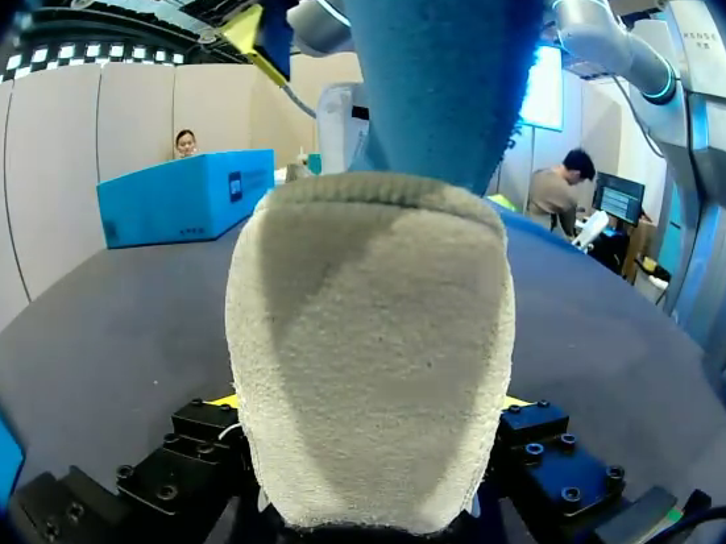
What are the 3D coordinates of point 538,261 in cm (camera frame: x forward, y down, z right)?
(33.9, -1.7, 24.8)

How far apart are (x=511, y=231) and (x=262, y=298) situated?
527mm

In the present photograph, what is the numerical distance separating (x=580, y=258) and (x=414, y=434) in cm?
47.0

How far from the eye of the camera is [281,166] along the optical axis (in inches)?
94.77

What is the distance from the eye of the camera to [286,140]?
91.00 inches

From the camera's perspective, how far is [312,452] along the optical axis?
51 millimetres

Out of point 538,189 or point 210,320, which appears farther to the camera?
point 538,189

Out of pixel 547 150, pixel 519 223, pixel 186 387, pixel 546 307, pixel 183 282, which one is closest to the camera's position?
pixel 186 387

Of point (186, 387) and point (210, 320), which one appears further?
point (210, 320)

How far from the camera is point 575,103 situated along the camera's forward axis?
1.601 m

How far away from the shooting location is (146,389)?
0.435 ft

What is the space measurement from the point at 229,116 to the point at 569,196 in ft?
9.396

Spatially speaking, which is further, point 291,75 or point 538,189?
point 291,75

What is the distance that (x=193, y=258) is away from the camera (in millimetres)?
336

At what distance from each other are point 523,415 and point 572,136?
2770 mm

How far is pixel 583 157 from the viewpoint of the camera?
125.9 cm

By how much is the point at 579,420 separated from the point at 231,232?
0.514 metres

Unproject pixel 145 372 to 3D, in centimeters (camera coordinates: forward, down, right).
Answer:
(14.6, 7.0, -15.8)

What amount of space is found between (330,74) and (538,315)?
2.561 metres

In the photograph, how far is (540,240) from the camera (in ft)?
1.420

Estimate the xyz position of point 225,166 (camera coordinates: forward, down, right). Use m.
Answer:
(0.419, -0.185, -0.239)

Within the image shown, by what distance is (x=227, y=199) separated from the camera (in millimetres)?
439

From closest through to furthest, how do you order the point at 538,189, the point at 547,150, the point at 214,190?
the point at 214,190 → the point at 538,189 → the point at 547,150
